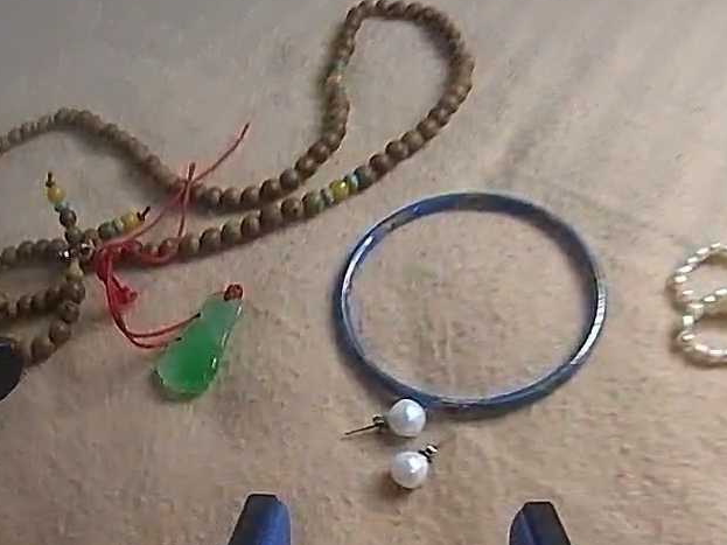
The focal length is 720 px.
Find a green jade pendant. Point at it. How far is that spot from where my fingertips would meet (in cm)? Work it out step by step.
Where the fingertips would meet: pixel (395, 524), depth ≈ 12.9 cm
Green jade pendant: pixel (193, 361), depth ≈ 18.8 cm
Forward = object depth − fingertip depth = 18.8 − 12.9 = 5.9 cm
Right of the fingertips ≈ -5.4 cm
Down from the fingertips ≈ -2.7 cm
Distance = √(forward² + right² + down²) = √(5.9² + (-5.4)² + (-2.7)²) = 8.4 cm
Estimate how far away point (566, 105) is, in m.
0.23
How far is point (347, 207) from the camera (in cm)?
21.3
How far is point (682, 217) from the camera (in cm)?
19.4
